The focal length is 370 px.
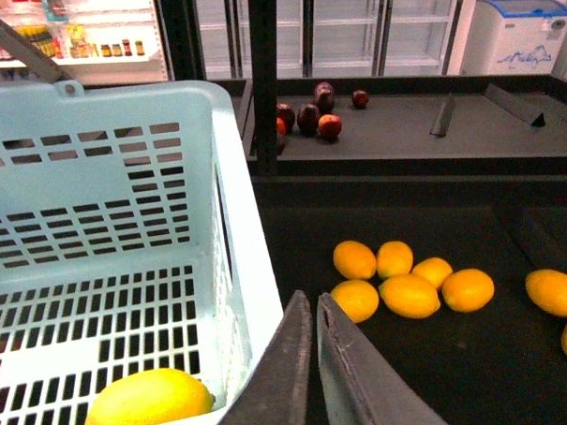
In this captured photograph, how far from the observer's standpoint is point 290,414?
59 mm

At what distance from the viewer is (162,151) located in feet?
1.083

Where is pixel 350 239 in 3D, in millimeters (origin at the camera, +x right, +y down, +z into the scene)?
(135, 54, 749)

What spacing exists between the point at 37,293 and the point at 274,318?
13.29 inches

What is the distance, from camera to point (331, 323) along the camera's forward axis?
0.273 ft

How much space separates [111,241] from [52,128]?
0.128m

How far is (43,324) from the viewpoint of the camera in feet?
1.209

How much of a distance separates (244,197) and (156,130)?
0.146 metres

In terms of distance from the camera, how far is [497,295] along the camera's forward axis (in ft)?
2.054

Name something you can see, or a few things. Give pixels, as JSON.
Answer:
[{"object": "dark tray", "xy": [468, 386]}, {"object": "lemon", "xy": [149, 402]}]

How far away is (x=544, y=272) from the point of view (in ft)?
2.040

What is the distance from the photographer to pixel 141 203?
360 millimetres

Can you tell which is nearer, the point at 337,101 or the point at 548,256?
the point at 548,256

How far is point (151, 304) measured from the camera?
38.6 centimetres

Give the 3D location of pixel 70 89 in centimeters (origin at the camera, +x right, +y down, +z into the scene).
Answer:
(-16.8, -9.8, 29.4)

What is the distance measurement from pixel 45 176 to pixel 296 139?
85.7 cm

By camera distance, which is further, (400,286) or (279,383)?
(400,286)

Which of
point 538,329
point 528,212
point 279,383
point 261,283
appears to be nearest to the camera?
point 279,383
